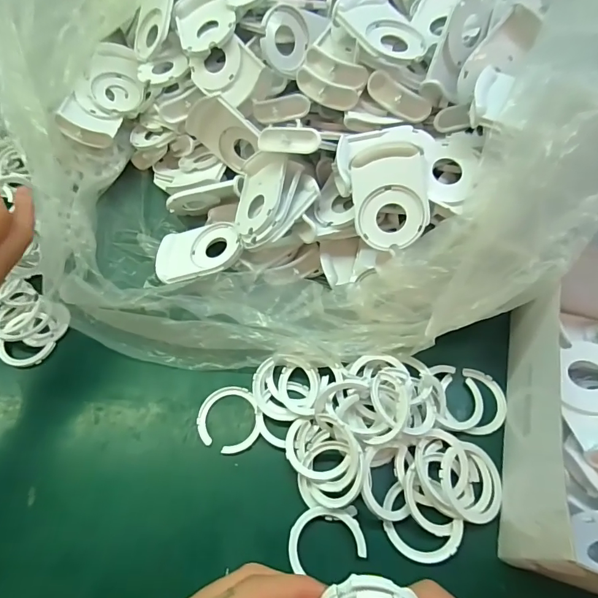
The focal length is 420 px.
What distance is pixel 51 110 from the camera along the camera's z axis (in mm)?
412

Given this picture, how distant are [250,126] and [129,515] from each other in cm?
33.4

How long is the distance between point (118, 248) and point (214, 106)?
0.173 metres

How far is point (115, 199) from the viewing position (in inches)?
17.98

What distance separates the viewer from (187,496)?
1.009 ft

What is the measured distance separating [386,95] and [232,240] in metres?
0.182

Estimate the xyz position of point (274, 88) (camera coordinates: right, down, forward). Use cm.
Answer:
(-2.4, -20.2, 39.5)

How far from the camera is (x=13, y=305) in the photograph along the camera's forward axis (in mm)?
381

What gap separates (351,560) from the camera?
11.09 inches

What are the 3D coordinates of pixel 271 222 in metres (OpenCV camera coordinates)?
(-0.024, -0.065, 0.351)

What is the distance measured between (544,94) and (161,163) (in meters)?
0.379

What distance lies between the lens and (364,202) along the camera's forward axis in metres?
0.339

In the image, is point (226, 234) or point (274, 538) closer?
point (274, 538)

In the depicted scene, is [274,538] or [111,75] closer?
[274,538]

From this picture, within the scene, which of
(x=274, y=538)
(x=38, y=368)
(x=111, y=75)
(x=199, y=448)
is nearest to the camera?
(x=274, y=538)

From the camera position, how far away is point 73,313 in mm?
382

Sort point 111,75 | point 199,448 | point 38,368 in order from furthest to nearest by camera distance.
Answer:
point 111,75
point 38,368
point 199,448

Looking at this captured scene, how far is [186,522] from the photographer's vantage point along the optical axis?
0.300 m

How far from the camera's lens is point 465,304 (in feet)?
0.971

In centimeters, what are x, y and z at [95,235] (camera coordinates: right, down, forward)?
(-21.2, -6.6, 42.6)

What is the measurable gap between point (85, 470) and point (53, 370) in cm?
9.6

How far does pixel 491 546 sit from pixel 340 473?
0.107 m
